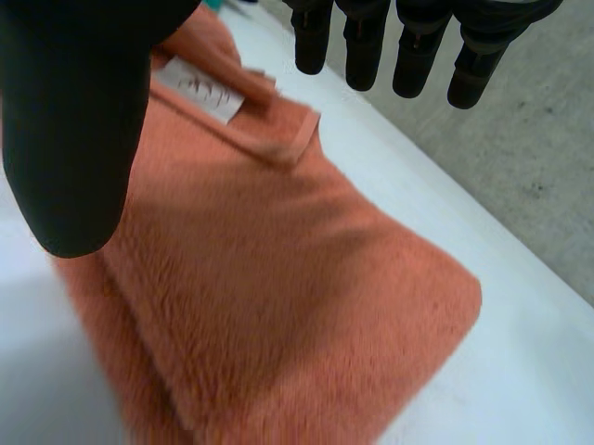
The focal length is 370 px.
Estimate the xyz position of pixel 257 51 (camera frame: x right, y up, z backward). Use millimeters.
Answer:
(-50, 231, -501)

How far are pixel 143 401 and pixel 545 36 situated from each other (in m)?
0.679

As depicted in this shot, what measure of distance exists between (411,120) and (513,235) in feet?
0.863

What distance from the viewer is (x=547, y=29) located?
53.3 centimetres

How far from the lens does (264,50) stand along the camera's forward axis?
527 millimetres

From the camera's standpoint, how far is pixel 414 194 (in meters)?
0.425

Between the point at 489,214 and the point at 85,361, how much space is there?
624 mm

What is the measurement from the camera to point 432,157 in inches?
25.72

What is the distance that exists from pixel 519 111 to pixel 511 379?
470 mm

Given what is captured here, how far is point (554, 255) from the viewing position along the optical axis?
558 mm

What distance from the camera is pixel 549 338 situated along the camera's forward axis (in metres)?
0.338

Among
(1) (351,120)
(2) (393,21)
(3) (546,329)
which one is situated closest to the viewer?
(3) (546,329)

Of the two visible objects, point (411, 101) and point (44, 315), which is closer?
point (44, 315)

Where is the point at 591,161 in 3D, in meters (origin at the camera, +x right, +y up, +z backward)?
(0.427, 0.083, -0.519)

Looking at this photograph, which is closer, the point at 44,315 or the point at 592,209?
the point at 44,315

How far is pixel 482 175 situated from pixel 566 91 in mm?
162

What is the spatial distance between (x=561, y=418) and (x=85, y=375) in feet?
0.957

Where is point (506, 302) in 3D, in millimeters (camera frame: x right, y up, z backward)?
(200, -79, -342)

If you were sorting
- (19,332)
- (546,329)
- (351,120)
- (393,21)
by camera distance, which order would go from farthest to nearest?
(393,21) > (351,120) > (546,329) > (19,332)

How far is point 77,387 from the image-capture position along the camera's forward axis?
107mm

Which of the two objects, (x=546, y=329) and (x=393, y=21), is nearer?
(x=546, y=329)

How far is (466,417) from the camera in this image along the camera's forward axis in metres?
0.193

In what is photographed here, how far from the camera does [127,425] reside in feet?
0.354
